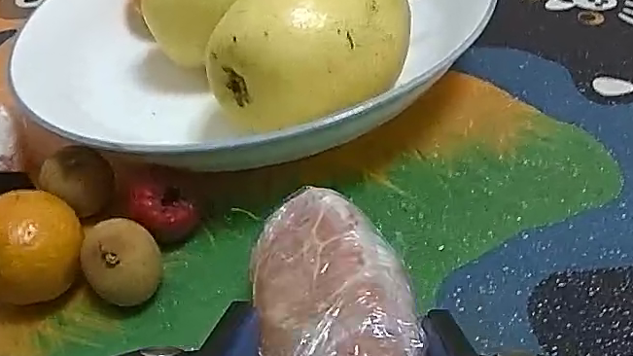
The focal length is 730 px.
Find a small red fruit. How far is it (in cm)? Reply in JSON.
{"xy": [154, 200], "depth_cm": 23.0}
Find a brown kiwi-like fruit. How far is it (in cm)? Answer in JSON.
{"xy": [121, 258], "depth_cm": 21.1}
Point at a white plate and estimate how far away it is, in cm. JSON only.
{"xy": [88, 73], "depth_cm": 30.3}
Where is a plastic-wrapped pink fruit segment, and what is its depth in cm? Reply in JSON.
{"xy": [342, 354], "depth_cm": 12.5}
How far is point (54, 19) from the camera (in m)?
0.312
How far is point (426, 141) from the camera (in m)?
0.269
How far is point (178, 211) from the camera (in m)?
0.232
